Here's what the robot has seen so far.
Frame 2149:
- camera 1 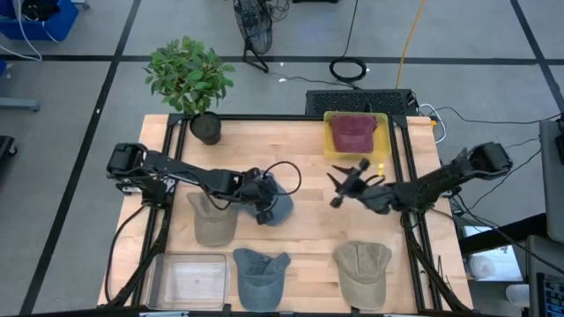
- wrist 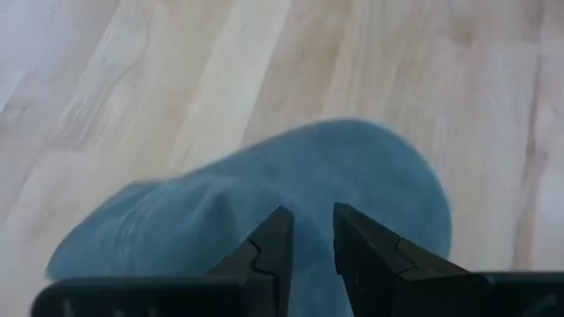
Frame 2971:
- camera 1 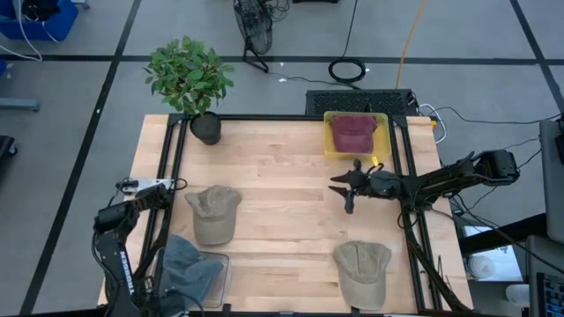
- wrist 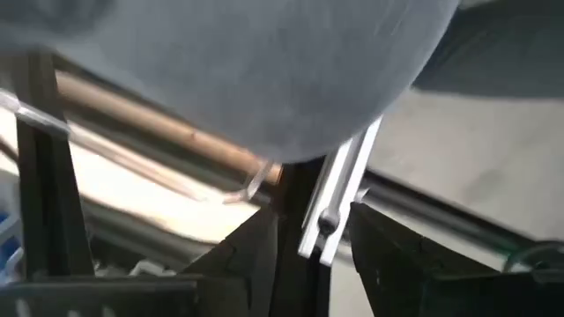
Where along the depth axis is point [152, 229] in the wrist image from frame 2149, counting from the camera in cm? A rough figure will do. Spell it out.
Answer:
Fourteen centimetres
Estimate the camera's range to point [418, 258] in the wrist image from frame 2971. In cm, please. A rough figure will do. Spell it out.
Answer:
Six centimetres
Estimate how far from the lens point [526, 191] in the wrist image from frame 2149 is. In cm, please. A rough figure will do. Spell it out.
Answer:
Eighteen centimetres
